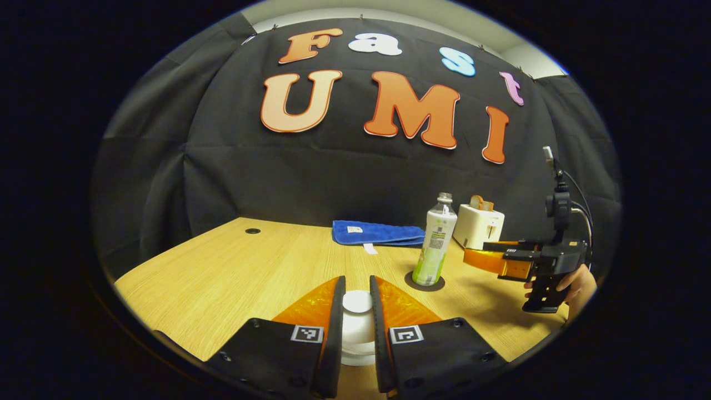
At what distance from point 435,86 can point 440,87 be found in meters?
0.022

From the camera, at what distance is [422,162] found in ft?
1.949

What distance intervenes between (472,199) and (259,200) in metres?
0.797

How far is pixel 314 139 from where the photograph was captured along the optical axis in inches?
22.53

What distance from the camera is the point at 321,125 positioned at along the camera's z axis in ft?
1.833

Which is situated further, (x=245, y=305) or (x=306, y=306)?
(x=245, y=305)

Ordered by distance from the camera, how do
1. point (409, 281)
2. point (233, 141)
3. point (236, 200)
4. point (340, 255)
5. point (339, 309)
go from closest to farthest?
point (339, 309) < point (409, 281) < point (340, 255) < point (233, 141) < point (236, 200)

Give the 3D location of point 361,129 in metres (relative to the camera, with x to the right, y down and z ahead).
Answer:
(0.015, -0.291, 0.567)

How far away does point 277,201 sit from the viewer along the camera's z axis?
617mm

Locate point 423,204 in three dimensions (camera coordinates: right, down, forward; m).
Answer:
(0.251, 0.004, 0.638)

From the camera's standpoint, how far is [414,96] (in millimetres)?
520

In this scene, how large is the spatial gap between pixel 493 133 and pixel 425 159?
367 mm

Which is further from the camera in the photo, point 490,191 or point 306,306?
point 490,191

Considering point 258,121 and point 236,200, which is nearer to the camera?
point 258,121

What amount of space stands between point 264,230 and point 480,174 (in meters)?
0.847

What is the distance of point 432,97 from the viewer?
51.6 centimetres

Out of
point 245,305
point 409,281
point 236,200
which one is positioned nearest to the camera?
point 245,305

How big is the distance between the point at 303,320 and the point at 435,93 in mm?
781

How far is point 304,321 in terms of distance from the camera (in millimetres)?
79

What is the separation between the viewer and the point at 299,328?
0.066 meters

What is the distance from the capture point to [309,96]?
1.731ft

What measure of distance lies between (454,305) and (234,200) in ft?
2.571

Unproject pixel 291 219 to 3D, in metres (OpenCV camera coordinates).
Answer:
(-0.250, 0.072, 0.647)
